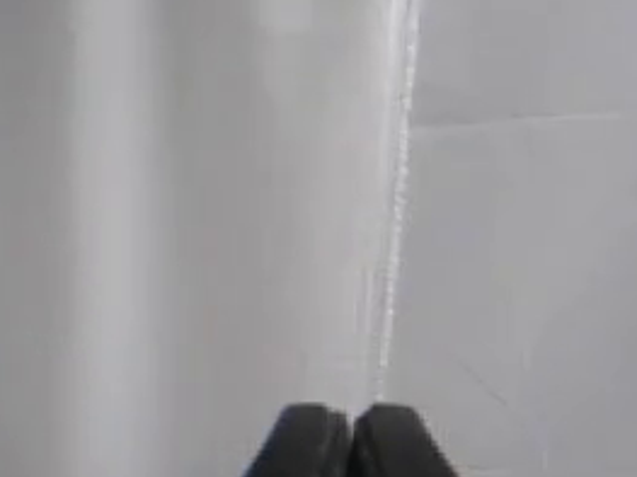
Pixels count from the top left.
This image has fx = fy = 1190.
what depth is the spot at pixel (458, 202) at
around 818 millimeters
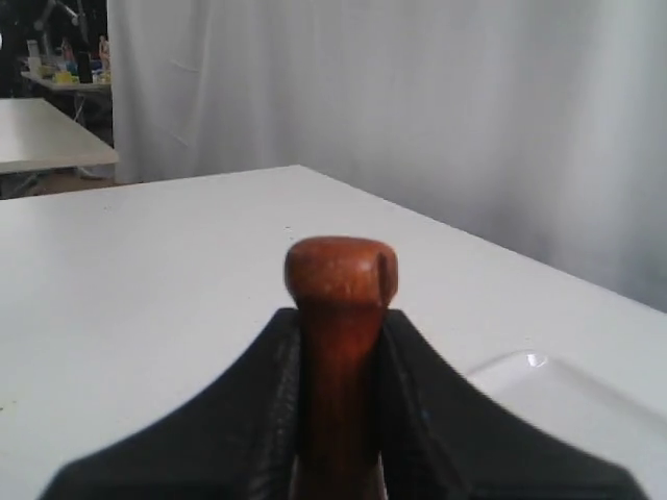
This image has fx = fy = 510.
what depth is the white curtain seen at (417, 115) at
around 847 millimeters
